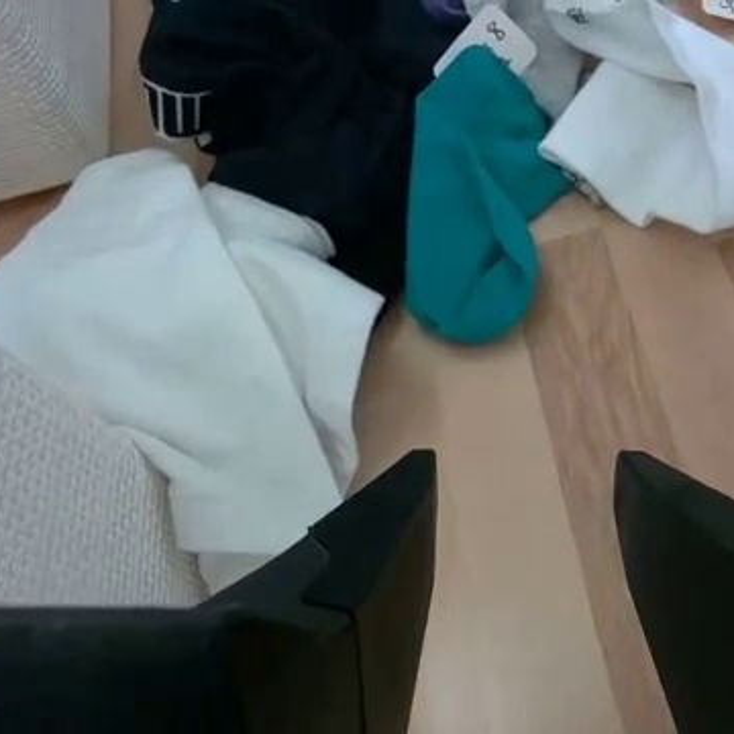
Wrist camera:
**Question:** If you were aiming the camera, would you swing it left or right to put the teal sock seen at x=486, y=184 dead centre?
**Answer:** right

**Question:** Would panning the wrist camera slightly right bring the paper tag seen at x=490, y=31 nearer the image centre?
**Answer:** yes

